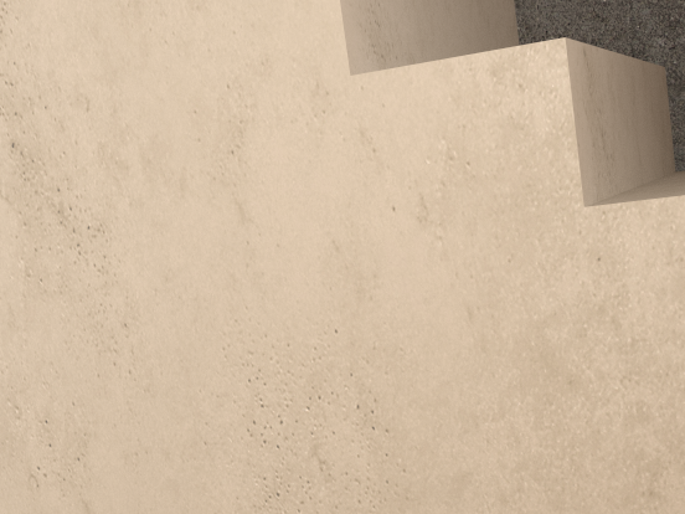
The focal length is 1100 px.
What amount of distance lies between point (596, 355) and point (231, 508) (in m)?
0.52

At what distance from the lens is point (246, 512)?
4.61 ft

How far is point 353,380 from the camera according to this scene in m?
1.32

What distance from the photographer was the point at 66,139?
4.74ft

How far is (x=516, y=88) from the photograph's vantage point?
47.3 inches

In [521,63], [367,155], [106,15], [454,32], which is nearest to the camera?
[521,63]

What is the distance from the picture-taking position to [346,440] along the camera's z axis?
134 centimetres

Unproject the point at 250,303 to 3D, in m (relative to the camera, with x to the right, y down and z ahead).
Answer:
(-0.11, 0.06, 1.37)

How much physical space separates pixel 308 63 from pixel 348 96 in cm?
6

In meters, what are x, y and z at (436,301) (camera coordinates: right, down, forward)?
(0.11, 0.05, 1.27)

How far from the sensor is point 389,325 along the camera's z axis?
1.30 meters

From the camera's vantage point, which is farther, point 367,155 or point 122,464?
point 122,464

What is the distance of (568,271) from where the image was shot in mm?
1201

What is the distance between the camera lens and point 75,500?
1.51 meters

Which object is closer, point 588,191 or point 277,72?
point 588,191

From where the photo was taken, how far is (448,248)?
1.25 m

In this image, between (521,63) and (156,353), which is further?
(156,353)

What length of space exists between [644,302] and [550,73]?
26 cm

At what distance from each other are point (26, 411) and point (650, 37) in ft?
3.92

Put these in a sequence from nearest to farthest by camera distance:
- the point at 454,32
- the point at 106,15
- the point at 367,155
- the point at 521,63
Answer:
the point at 521,63 → the point at 367,155 → the point at 106,15 → the point at 454,32

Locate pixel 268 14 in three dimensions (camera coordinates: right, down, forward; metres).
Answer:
(-0.09, -0.28, 1.31)

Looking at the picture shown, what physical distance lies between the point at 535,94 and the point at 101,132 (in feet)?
1.84

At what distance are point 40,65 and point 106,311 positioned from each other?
324 millimetres
